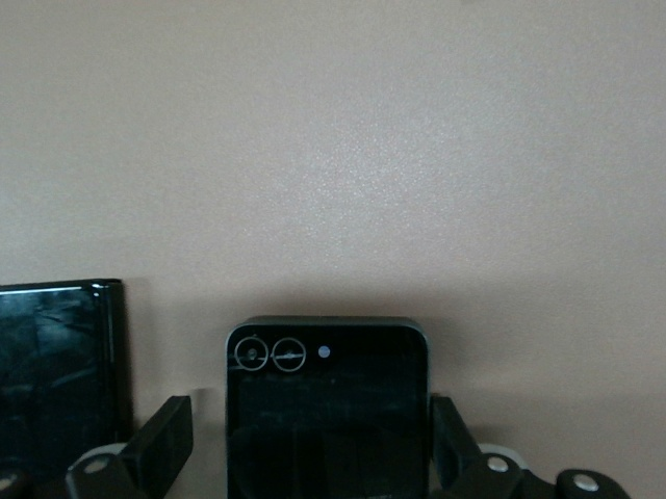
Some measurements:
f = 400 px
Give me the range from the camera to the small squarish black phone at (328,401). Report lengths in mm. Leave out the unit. 132
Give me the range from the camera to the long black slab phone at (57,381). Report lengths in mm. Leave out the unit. 150
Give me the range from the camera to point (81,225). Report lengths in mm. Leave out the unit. 160
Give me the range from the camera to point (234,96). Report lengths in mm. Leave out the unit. 156
